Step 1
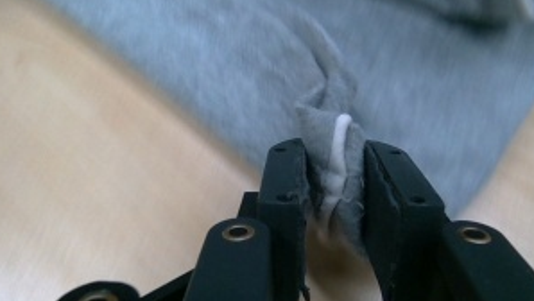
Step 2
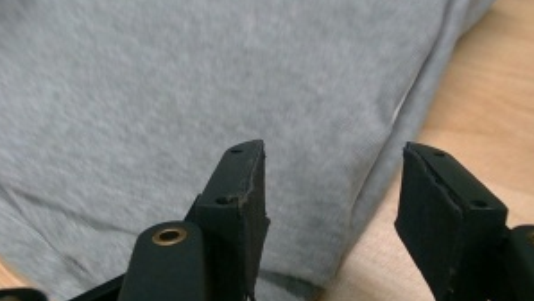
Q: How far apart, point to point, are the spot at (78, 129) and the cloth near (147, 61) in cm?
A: Approximately 4.0 cm
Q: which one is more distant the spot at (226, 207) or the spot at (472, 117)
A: The spot at (472, 117)
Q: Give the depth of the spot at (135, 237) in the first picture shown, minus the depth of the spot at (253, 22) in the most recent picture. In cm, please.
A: -4.4 cm
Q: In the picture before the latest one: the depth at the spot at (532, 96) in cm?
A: Approximately 13.0 cm
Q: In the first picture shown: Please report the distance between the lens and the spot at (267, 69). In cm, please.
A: Approximately 13.9 cm
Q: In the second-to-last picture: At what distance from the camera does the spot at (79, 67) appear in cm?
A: Approximately 14.6 cm
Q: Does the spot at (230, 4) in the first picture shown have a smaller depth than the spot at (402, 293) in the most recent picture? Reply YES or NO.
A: NO
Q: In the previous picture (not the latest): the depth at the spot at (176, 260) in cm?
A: Approximately 11.3 cm
